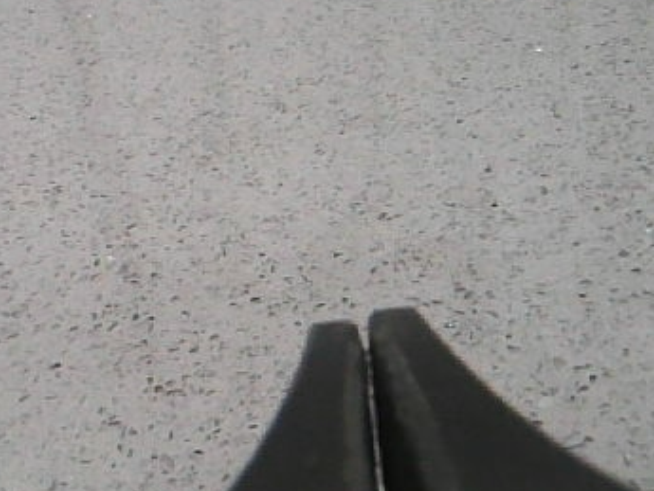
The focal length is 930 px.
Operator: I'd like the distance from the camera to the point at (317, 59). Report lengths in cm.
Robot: 36.3 cm
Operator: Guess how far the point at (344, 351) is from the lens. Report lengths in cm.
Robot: 10.5 cm
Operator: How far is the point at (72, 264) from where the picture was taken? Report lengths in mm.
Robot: 265 mm
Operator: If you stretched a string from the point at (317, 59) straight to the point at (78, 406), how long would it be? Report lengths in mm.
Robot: 188 mm
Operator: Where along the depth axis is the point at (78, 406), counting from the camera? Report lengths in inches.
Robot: 8.7 in
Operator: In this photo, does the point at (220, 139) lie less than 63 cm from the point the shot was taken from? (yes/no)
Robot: Yes
